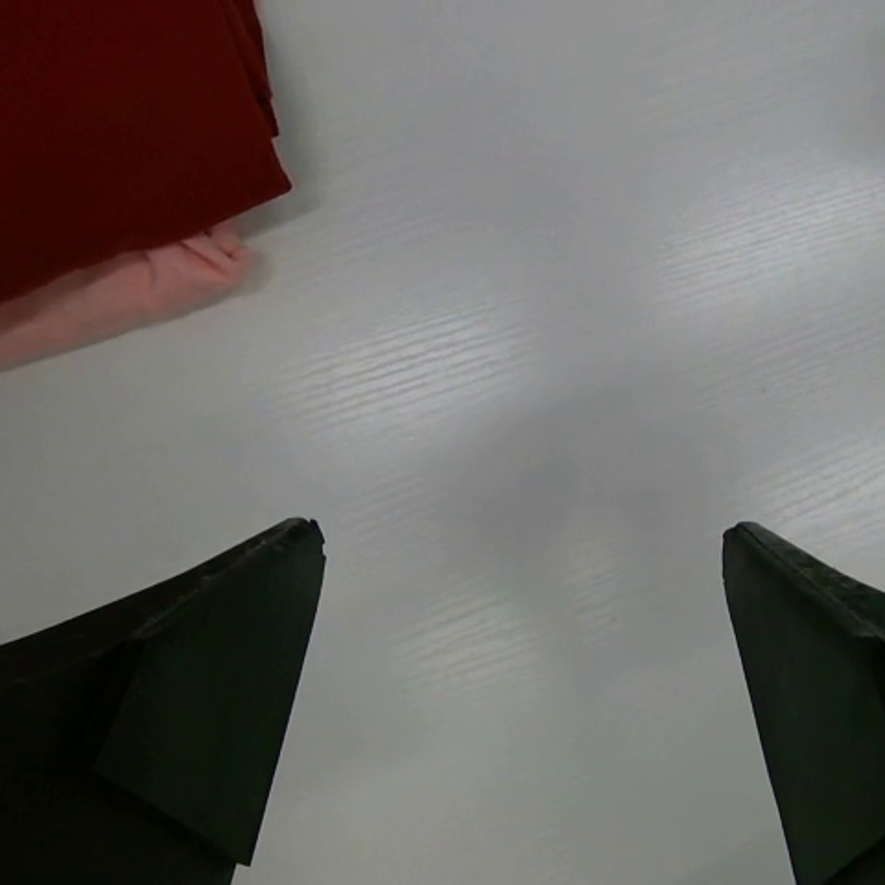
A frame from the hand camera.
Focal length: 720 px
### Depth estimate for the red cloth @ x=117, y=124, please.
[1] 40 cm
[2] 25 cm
[2] 25 cm

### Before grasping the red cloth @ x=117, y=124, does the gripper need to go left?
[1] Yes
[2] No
[1] Yes

